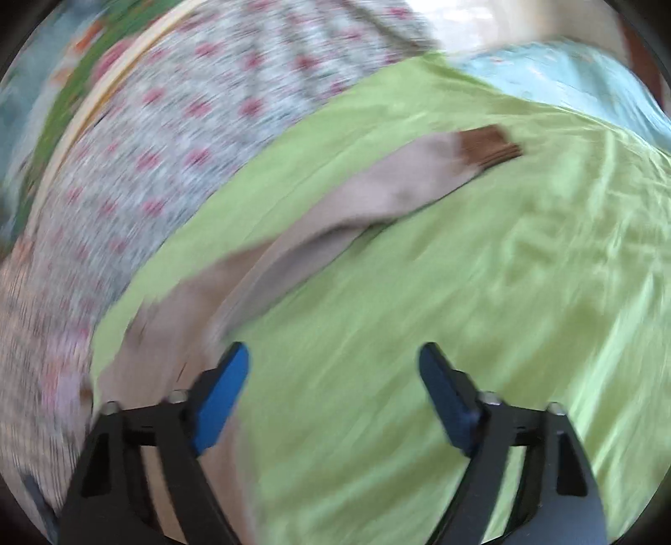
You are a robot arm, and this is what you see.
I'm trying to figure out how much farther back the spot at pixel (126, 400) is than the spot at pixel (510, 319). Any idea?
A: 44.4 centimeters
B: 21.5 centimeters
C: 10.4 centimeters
B
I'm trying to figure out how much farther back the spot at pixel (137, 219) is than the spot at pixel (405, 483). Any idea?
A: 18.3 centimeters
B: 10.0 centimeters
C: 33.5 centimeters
C
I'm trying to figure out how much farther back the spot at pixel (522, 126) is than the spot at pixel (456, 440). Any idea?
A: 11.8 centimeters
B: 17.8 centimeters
A
